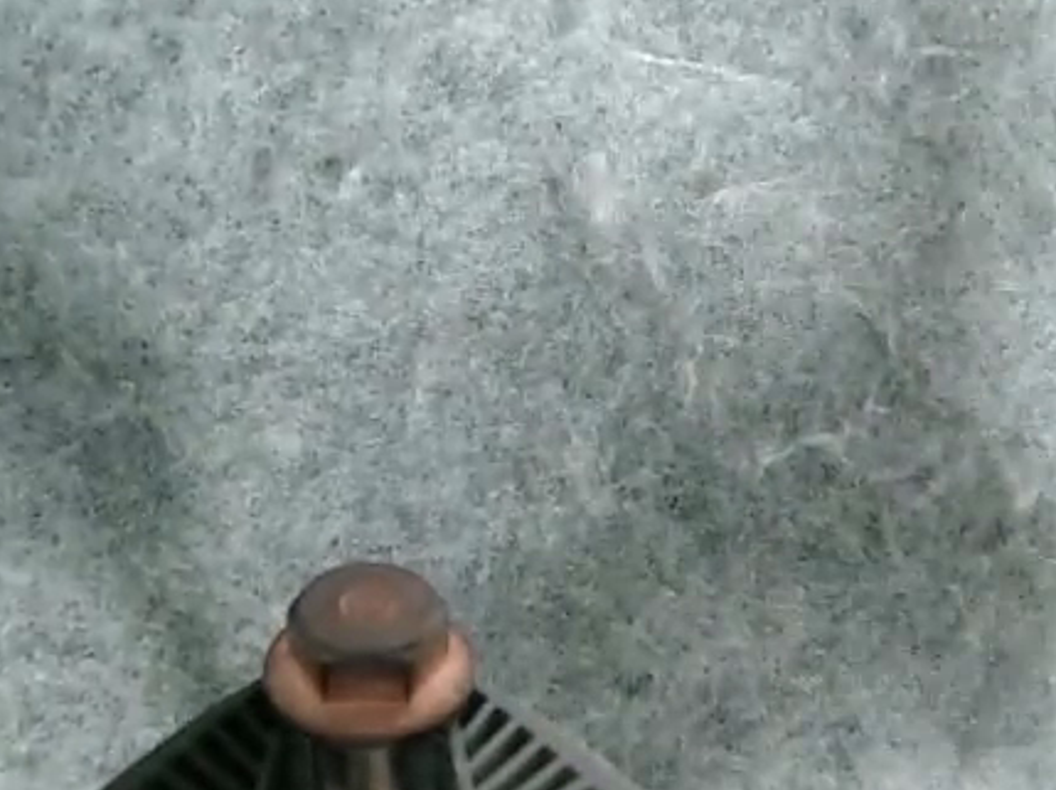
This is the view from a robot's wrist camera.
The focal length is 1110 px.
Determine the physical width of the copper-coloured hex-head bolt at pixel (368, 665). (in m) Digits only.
0.020

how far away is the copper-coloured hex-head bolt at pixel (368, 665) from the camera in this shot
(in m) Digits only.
0.113

